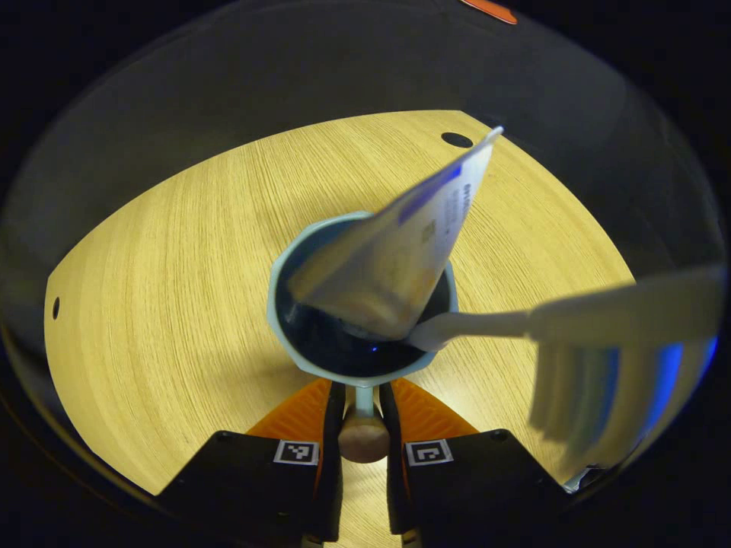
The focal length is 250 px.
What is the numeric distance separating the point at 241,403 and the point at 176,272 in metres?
0.194

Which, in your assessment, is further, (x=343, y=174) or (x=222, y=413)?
(x=343, y=174)

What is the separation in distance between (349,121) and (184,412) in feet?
1.667

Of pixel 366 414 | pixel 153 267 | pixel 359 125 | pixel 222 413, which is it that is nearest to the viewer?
pixel 366 414

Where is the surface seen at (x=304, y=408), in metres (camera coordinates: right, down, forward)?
(-0.028, 0.070, 0.094)

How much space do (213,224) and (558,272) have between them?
0.455 metres

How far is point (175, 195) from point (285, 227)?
8.46 inches

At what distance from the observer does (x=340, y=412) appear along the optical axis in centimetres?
9.5

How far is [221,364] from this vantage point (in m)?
0.196

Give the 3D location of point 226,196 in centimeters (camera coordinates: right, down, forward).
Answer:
(-18.4, -11.8, 27.2)

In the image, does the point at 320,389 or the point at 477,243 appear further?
the point at 477,243

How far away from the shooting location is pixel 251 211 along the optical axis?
0.266 m

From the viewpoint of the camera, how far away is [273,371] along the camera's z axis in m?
0.196

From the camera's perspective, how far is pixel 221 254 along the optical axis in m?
0.247

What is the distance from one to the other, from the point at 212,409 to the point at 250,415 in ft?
0.143

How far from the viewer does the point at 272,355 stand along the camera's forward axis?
0.201m

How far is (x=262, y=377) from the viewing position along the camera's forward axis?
0.635 feet

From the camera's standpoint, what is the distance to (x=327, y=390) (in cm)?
11.4

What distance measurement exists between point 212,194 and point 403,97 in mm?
345

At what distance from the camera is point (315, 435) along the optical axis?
0.242 ft

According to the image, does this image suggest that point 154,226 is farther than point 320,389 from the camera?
Yes

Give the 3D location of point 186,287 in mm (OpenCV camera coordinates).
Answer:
(-209, 17, 230)

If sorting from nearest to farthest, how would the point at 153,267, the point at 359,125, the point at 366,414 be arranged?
1. the point at 366,414
2. the point at 153,267
3. the point at 359,125
